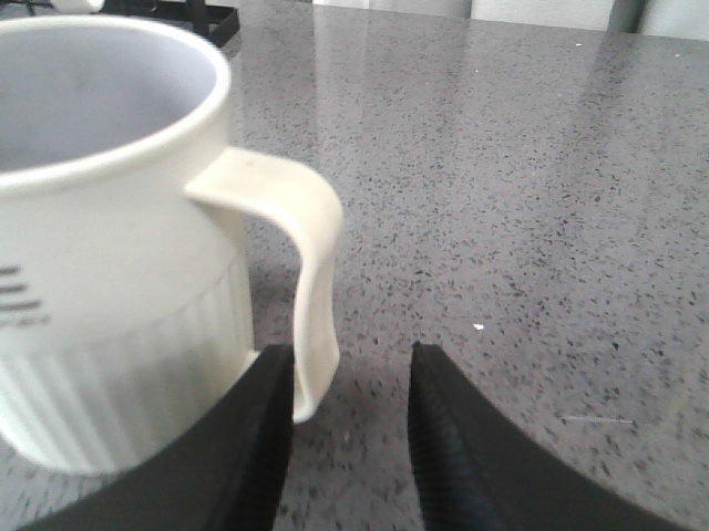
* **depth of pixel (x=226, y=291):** 13.2 cm
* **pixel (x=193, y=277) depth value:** 11.9 cm
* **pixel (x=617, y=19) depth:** 44.5 cm
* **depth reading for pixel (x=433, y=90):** 34.7 cm
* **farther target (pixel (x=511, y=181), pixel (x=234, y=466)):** Pixel (x=511, y=181)
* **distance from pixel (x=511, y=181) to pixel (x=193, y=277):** 19.0 cm
